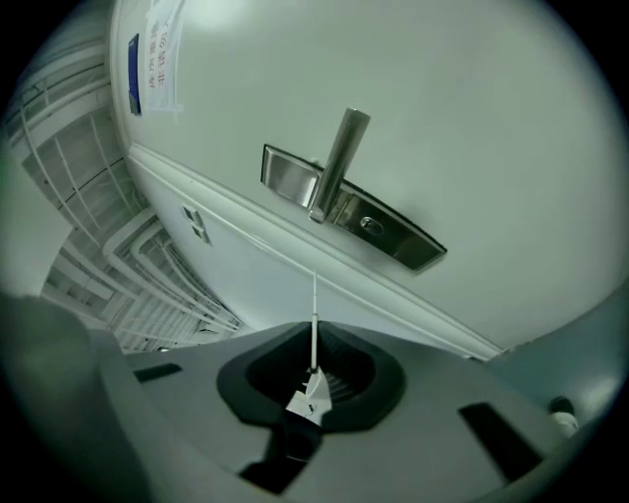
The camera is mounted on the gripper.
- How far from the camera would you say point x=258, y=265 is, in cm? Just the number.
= 52.9
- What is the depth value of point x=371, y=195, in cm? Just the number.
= 19.7
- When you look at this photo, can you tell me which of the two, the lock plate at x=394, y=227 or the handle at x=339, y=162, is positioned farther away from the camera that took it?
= lock plate
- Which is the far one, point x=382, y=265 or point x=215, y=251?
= point x=215, y=251
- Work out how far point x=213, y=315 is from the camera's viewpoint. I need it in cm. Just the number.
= 254.0
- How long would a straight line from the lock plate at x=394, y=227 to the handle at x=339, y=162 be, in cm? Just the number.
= 13.1
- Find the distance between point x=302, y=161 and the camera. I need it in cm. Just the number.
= 19.5
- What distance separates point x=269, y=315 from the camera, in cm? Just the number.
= 118.0
